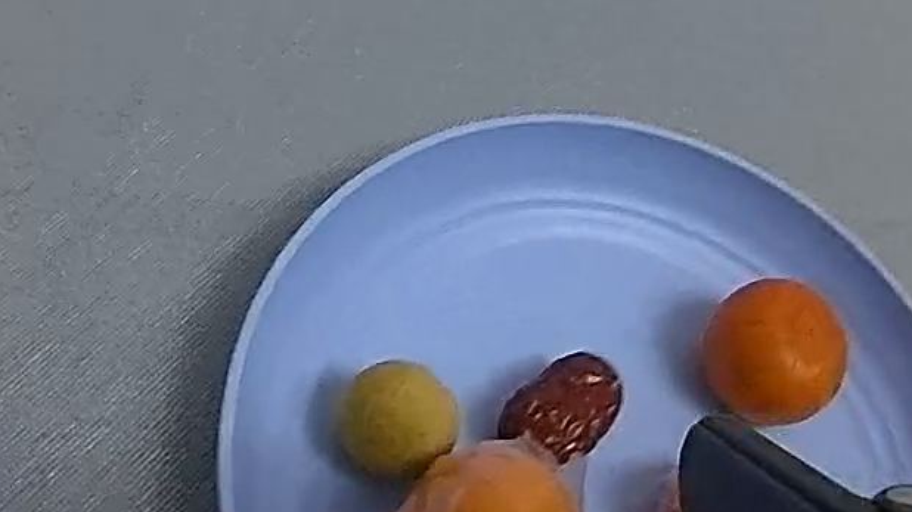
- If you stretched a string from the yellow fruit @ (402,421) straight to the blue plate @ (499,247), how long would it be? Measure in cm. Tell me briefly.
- The blue plate @ (499,247) lies at a distance from the yellow fruit @ (402,421) of about 7 cm.
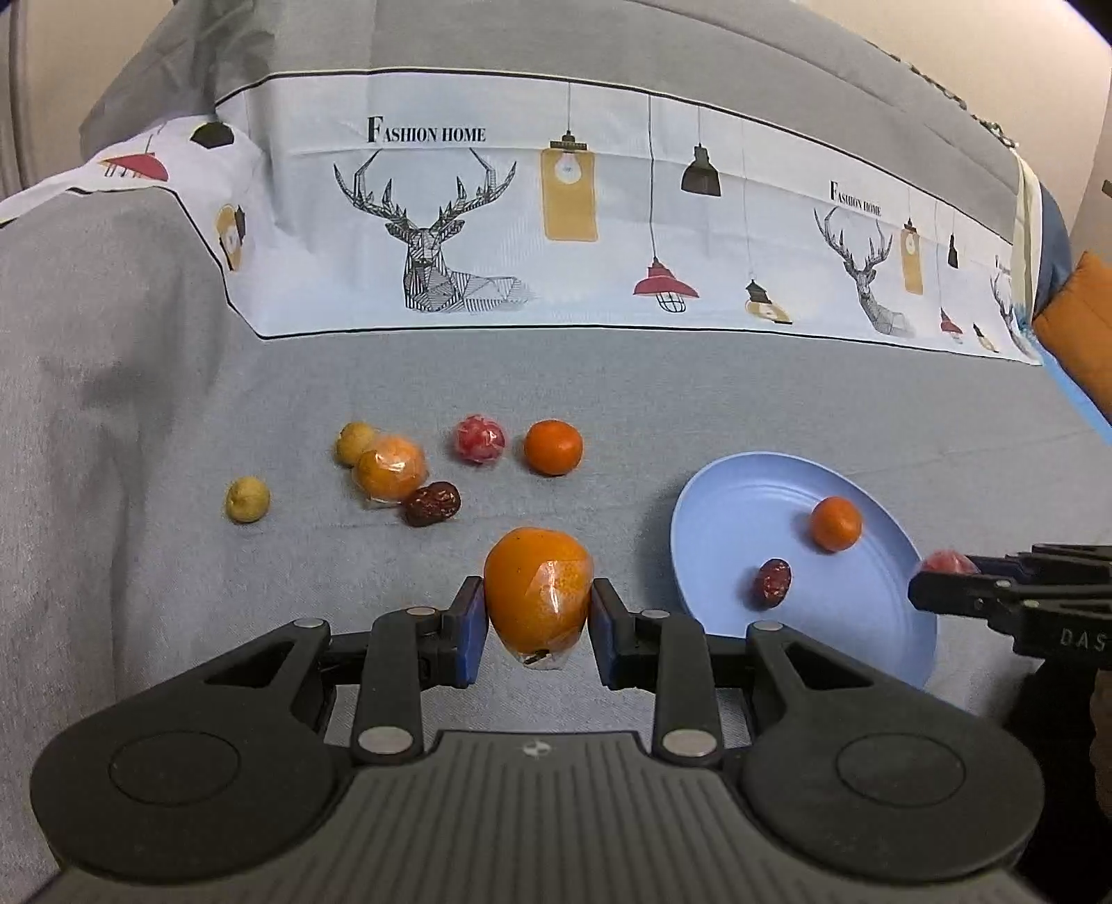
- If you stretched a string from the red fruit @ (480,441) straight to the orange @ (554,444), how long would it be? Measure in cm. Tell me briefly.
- The orange @ (554,444) lies at a distance from the red fruit @ (480,441) of about 5 cm.
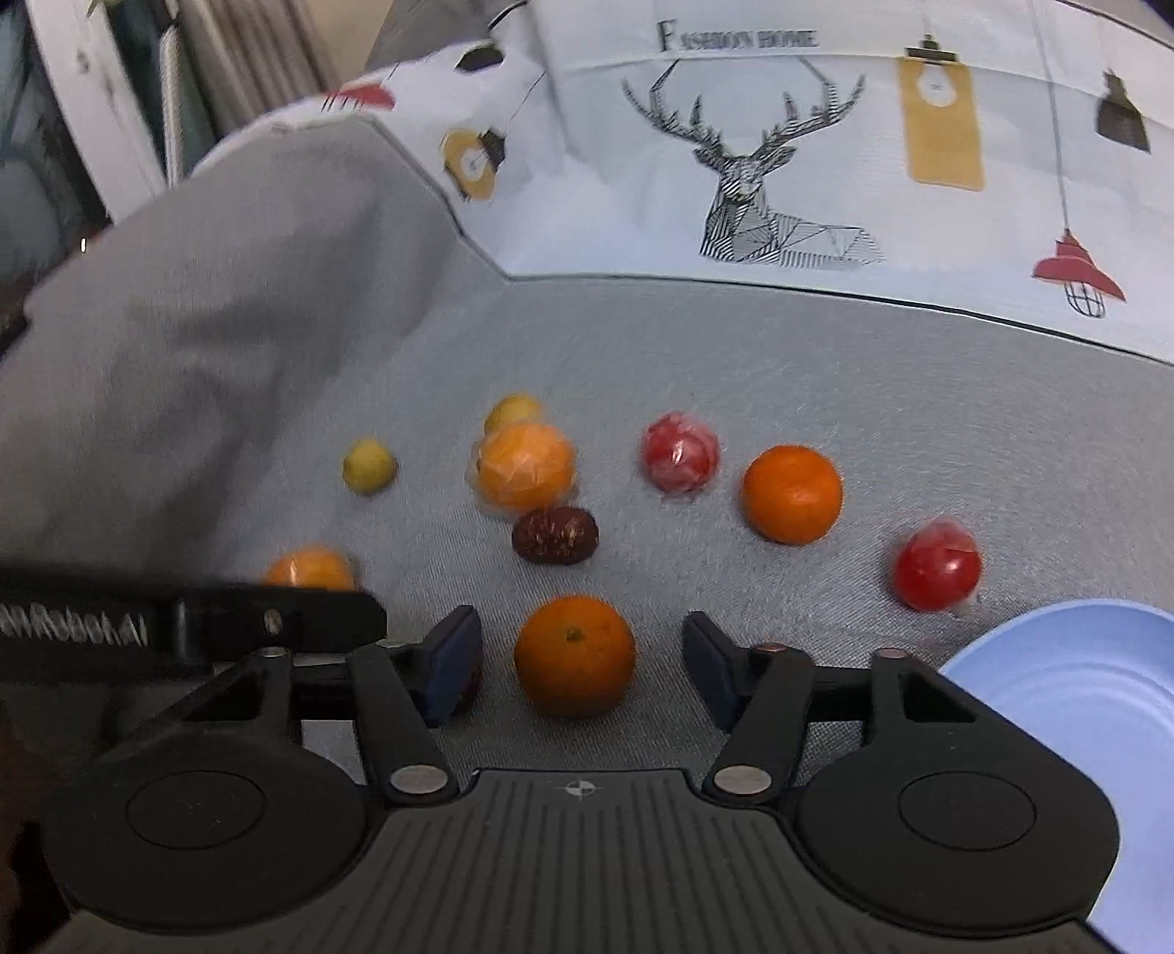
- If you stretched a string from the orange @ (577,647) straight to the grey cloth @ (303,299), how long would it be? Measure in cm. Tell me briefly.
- The grey cloth @ (303,299) lies at a distance from the orange @ (577,647) of about 24 cm.
